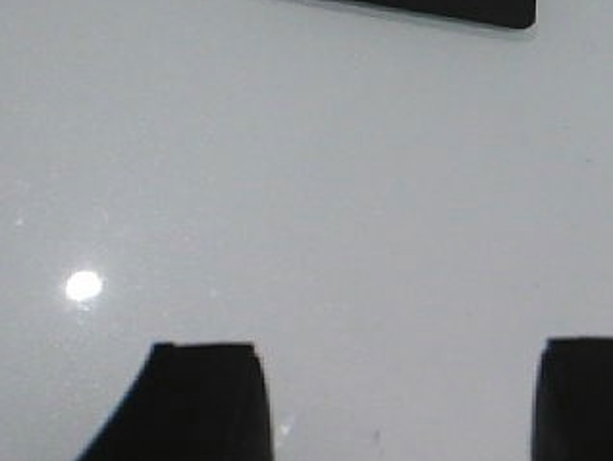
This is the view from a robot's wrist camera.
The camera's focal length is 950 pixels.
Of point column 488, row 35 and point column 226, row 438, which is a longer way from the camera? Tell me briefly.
Point column 488, row 35 sits farther back.

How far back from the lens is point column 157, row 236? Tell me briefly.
That's 432 mm.

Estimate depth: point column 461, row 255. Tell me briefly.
Approximately 435 mm.

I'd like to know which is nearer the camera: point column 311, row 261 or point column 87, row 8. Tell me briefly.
point column 311, row 261

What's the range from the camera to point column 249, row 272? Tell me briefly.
It's roughly 423 mm from the lens.

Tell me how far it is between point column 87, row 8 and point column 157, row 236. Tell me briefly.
Looks like 155 mm.

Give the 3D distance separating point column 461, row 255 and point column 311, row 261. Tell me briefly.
About 69 mm, straight-line.

